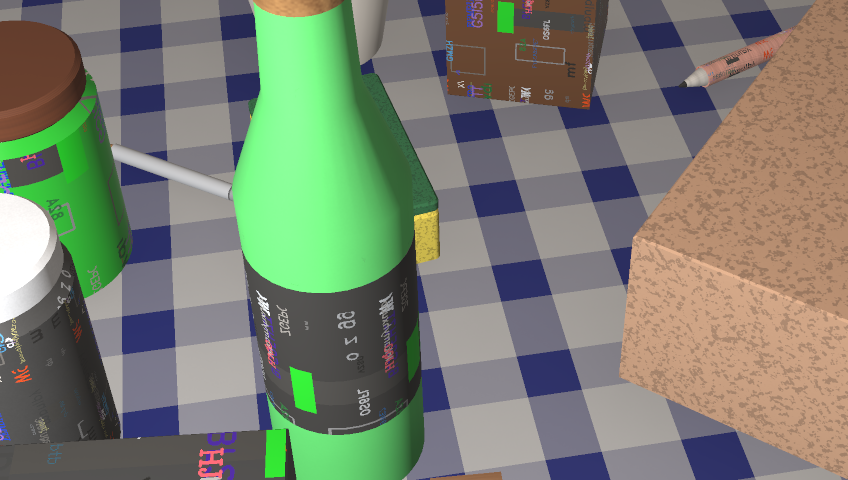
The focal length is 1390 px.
How far away does the surface at (841,380) sit from the point where this was shot in centimetres? 50.6 centimetres
Need depth of the pen at (172,171) from the camera. (in centimetres) 67.1 centimetres
I'd like the distance from the camera to the surface at (824,115). (in centimetres) 56.8 centimetres
does the surface at (303,26) sit closer to the lens than the surface at (419,228) does
Reply YES or NO. YES
is the surface at (13,296) further away than 100 centimetres from cam
Reply YES or NO. NO
For this image, determine the depth of the surface at (511,172). (in centimetres) 67.3 centimetres
Estimate the true distance between the surface at (13,296) and the pen at (172,171). (in centimetres) 21.2 centimetres
